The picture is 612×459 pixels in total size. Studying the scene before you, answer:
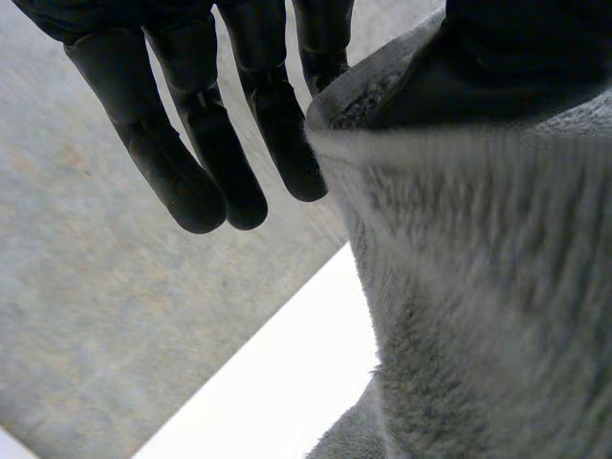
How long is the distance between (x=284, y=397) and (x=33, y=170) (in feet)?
1.604

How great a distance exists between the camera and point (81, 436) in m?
0.563

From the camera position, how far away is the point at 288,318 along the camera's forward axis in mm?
616

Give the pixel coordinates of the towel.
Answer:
(478, 288)

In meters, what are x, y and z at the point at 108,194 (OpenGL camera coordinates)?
(-0.311, 0.060, -0.586)

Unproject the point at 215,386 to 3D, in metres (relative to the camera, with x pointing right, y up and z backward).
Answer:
(-0.143, -0.242, -0.587)

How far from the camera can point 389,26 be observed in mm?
769

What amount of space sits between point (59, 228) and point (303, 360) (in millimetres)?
414

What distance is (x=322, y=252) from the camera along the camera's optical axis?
2.306 feet

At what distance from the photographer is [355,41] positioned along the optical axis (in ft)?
2.428

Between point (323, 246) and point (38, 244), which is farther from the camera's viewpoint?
point (323, 246)

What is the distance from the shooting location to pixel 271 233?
671mm

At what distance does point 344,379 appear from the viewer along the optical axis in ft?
1.387

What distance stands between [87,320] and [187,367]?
0.171 m

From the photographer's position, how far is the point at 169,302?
2.003 feet

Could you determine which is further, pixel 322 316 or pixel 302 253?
pixel 302 253

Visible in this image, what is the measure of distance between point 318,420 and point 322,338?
131mm
